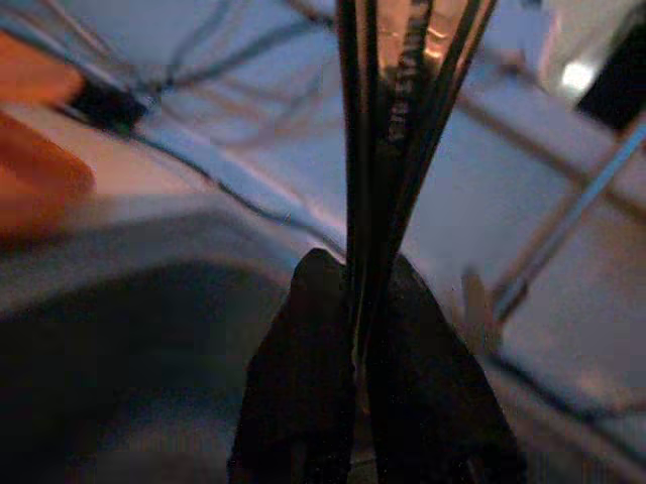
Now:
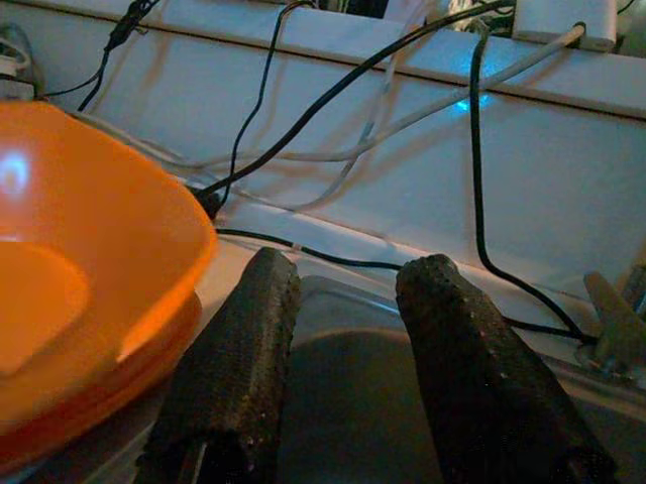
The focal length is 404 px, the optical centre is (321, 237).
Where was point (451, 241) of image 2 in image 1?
hidden
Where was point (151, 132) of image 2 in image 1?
[88, 11]
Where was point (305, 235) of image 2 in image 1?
[227, 173]
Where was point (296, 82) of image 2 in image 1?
[262, 15]
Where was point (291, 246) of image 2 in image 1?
[206, 177]
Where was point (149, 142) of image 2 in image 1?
[83, 21]
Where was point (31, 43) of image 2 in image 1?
out of view
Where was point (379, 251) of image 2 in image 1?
[292, 209]
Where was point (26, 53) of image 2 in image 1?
out of view
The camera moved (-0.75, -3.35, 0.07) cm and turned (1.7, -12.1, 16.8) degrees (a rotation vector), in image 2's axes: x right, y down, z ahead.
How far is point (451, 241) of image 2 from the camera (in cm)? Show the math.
Match in image 1: hidden, so can't triangulate
Depth by eye ~ 38.7 cm
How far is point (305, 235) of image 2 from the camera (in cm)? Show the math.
Match in image 1: (227, 173)
Lens distortion: small
Without the rotation = (227, 173) rotated by (-1.7, 12.1, -16.8) degrees = (301, 203)
Parallax in y = 203 - 235 = -32 px
Pixels from centre = 203 - 237 = -34 px
Depth = (focal length * move down - pixels from centre * move ahead) / parallax = (404 * (-3.35) - (-34) * 0.07) / (-32) = (-1353.4 - (-2.38)) / (-32) = -1351.02 / (-32) = 42.2 cm
